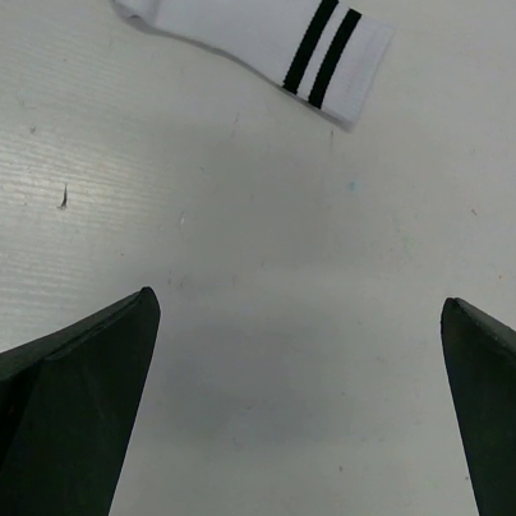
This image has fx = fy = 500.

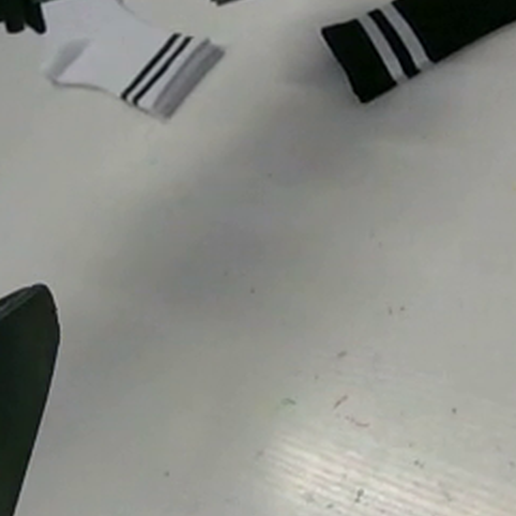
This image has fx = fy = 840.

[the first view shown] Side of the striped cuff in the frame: right.
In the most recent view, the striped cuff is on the right.
